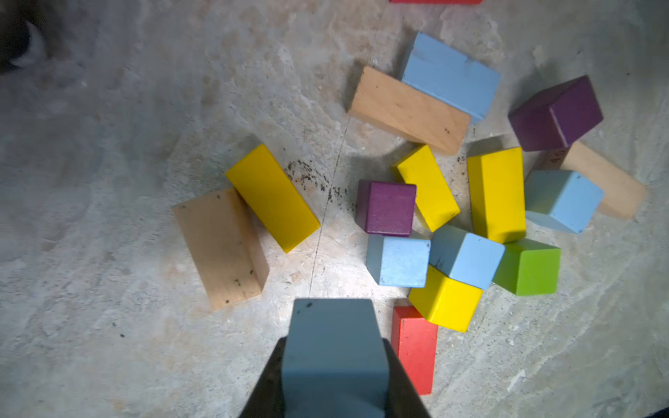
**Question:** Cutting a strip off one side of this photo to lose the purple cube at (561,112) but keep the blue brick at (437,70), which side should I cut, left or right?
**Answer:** right

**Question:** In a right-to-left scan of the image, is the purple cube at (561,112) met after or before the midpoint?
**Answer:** before

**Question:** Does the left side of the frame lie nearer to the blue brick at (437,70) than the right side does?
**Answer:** no

